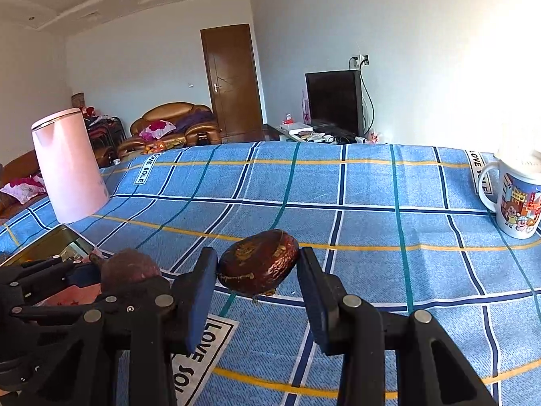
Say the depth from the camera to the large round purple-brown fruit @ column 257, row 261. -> 10.9cm
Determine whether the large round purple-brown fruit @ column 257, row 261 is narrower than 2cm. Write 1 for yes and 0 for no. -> 0
